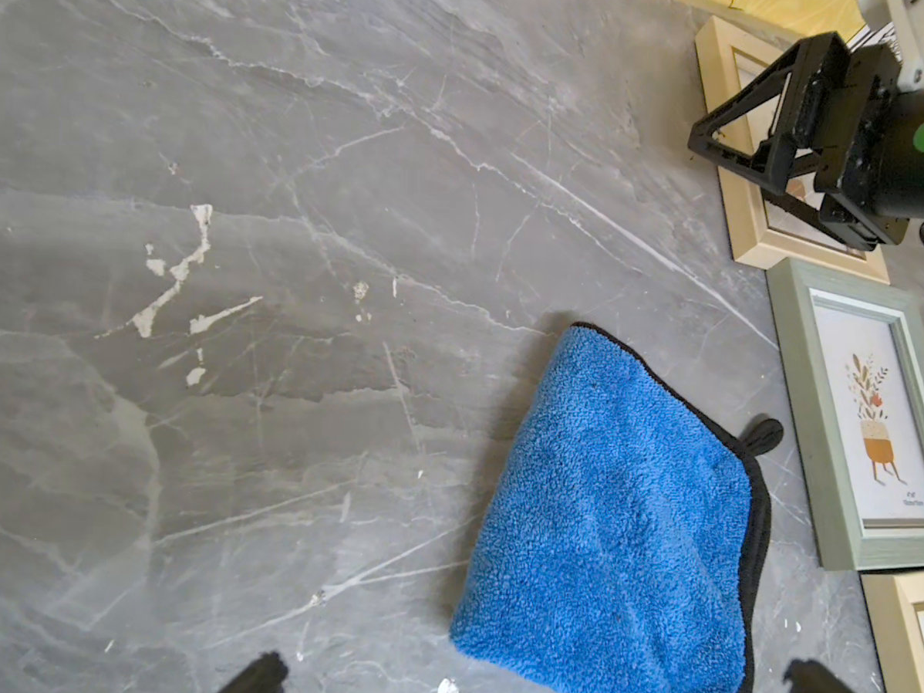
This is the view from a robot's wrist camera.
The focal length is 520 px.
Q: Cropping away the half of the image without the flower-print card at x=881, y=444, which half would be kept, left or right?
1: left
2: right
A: 2: right
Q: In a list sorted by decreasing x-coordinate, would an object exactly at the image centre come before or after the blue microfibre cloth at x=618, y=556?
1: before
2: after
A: 2: after
